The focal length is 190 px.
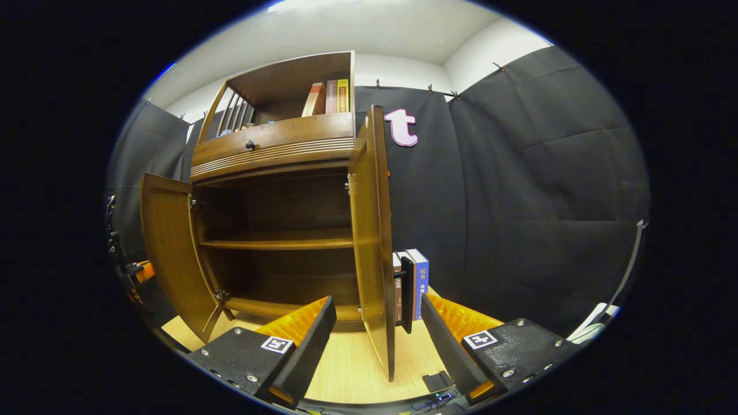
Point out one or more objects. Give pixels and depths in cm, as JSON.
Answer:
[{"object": "knob", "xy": [249, 143], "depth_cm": 40.3}]

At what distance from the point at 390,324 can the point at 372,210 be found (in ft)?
0.49

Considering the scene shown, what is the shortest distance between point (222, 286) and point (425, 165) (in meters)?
1.23

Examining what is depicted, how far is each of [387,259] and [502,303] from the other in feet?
3.33

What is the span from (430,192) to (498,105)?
73.3 centimetres

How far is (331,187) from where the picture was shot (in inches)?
30.56

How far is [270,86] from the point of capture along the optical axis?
61.2cm

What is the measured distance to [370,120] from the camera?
17.1 centimetres

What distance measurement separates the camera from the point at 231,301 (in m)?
0.49

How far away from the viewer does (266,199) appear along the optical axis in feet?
2.50

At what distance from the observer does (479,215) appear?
0.94 meters

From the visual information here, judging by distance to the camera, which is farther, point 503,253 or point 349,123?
point 503,253

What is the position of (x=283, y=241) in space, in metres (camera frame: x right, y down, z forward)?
(-0.258, 0.099, 0.502)

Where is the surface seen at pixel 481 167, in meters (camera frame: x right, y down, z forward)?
(0.647, -0.294, 0.900)

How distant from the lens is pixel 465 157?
1021 mm

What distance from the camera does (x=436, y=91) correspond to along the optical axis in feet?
3.37

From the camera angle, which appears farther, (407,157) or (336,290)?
(407,157)

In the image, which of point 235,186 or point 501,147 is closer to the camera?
point 235,186
